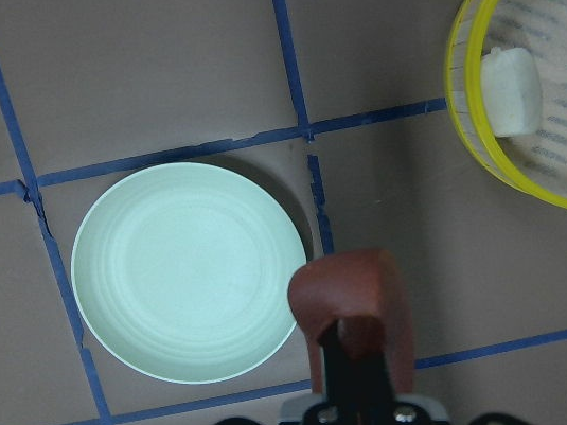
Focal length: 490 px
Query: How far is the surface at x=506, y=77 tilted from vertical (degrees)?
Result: 56
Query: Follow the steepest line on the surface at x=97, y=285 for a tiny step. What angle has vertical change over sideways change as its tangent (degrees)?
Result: 31
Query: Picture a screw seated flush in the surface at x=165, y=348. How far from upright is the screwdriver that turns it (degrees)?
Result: 25
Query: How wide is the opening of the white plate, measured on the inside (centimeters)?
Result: 18.7
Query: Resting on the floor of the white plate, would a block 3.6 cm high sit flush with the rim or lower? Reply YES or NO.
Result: NO
